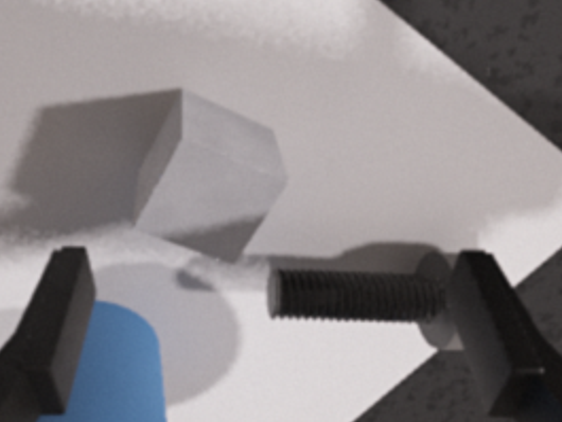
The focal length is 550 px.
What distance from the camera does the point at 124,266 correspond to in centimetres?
22.1

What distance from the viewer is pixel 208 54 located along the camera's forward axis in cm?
17.6

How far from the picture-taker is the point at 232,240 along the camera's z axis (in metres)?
0.176

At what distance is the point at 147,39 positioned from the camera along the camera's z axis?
0.170 metres

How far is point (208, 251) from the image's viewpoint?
178 mm

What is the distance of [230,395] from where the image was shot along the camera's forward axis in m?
0.276

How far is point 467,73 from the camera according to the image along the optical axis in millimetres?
196
